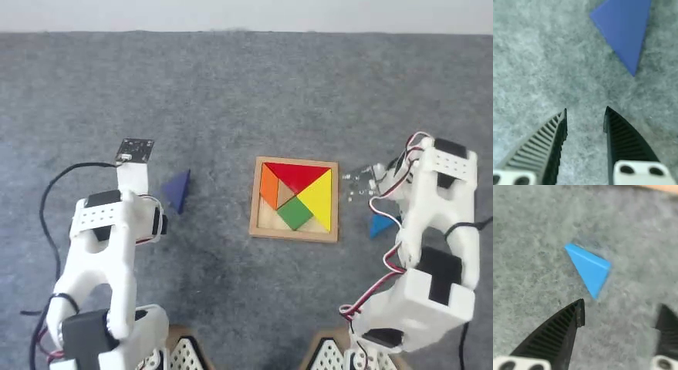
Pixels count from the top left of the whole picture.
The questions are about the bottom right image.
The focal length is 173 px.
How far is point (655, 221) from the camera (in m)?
0.12
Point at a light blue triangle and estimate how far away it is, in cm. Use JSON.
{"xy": [590, 269], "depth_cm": 12.9}
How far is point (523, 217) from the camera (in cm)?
12.1
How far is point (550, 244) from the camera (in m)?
0.13
